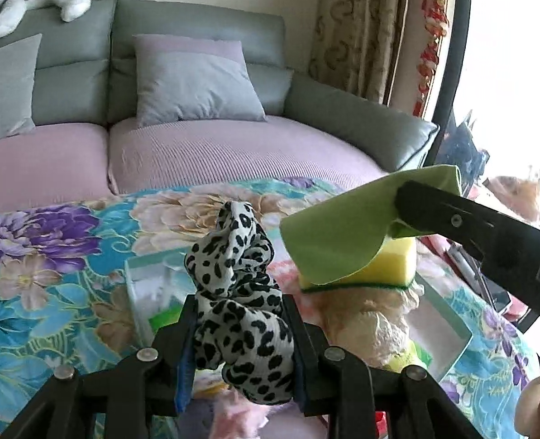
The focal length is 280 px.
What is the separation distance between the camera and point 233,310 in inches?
3.35

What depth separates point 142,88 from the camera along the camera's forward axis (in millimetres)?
686

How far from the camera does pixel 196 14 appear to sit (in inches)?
34.05

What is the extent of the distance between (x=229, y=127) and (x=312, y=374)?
2.394 ft

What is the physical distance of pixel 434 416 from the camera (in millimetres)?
52

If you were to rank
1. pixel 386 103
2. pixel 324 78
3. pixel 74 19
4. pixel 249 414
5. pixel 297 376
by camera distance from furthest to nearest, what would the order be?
pixel 324 78, pixel 386 103, pixel 74 19, pixel 249 414, pixel 297 376

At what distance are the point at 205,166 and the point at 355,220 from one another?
17.25 inches

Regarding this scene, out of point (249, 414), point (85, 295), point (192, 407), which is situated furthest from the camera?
point (85, 295)

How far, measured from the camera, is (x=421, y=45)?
0.932 metres

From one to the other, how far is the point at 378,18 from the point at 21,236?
1.467 metres

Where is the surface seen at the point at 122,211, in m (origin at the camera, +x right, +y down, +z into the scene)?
(-0.196, -0.013, 0.335)

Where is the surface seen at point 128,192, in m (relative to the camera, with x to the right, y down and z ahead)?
(-0.245, -0.049, 0.438)

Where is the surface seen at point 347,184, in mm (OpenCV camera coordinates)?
(191, -85, 659)

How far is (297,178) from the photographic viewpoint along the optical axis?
546mm

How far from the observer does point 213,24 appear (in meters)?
0.906

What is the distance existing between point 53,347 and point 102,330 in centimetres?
4.9

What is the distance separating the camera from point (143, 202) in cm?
36.2

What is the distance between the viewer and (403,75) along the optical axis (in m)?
1.049

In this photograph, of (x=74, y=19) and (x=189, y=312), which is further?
(x=74, y=19)

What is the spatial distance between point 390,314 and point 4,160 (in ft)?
2.366

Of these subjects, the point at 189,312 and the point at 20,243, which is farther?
the point at 20,243

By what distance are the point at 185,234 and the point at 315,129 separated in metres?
0.753

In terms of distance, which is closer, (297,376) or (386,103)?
(297,376)
